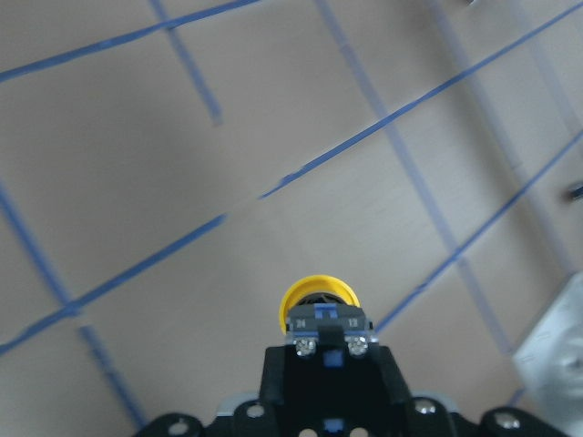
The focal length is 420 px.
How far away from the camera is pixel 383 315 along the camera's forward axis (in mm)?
589

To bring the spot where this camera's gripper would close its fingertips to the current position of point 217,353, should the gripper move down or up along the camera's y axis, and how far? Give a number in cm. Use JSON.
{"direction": "down", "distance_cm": 9.2}

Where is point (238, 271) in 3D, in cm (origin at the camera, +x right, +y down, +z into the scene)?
(-6.7, 6.1, 50.3)

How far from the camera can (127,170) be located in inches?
18.43

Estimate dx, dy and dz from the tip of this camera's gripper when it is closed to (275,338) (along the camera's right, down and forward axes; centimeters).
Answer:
(-3.5, 8.5, 34.8)

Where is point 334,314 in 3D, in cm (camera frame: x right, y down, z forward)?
(1.5, 3.4, 15.1)

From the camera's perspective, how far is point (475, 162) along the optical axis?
74.1cm

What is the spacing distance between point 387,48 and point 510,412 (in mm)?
680

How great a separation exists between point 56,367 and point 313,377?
1.210ft

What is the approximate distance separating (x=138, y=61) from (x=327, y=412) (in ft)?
1.586

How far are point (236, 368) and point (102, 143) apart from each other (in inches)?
11.46

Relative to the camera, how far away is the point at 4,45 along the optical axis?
1.428ft

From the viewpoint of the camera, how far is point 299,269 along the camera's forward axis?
1.777 ft

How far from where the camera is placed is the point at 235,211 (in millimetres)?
517

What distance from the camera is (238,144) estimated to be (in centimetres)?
53.6

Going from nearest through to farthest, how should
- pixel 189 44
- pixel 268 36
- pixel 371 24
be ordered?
pixel 189 44 < pixel 268 36 < pixel 371 24

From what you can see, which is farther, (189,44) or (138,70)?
(189,44)

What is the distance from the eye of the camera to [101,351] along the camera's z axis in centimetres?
42.1

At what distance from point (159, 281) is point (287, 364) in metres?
0.358

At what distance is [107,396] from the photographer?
416 mm

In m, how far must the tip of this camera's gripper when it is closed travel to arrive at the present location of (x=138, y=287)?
0.339

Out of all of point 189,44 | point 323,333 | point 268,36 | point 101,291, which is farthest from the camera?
point 268,36

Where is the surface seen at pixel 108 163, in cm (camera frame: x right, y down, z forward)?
(-20.2, -6.2, 46.0)

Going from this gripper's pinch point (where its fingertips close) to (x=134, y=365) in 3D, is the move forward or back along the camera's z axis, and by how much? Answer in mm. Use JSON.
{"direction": "forward", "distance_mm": 273}

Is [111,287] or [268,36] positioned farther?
[268,36]

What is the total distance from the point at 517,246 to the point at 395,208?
0.278m

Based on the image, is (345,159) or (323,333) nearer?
(323,333)
